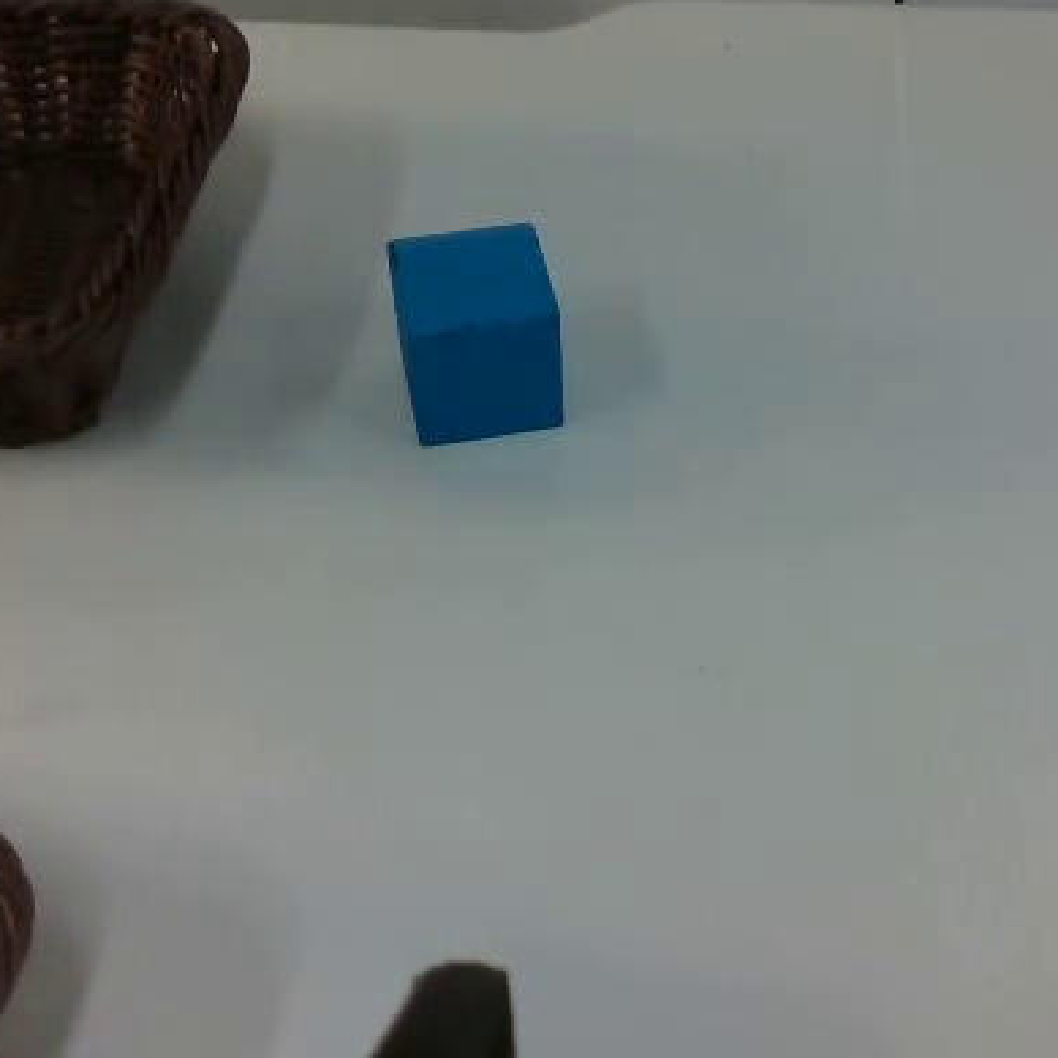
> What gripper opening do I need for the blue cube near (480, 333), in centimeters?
5cm.
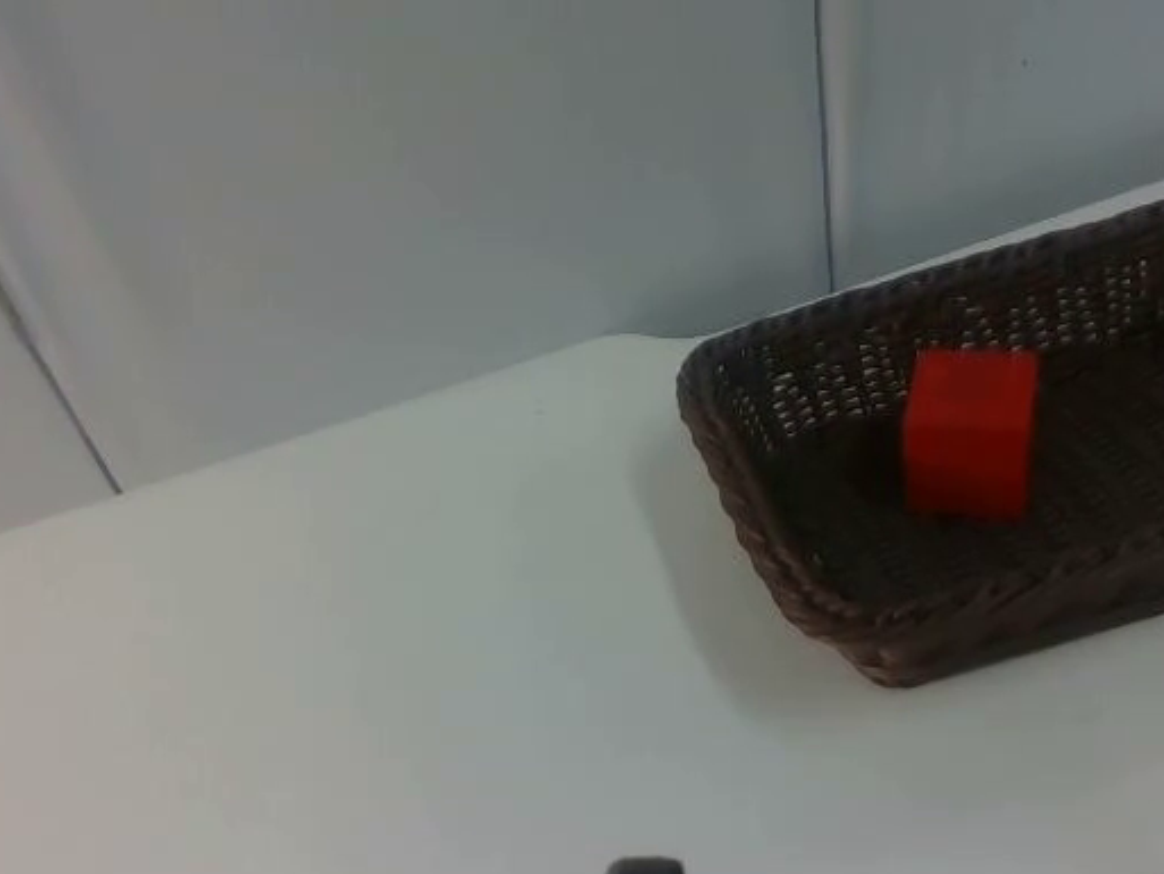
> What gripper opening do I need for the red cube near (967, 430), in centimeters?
5cm.
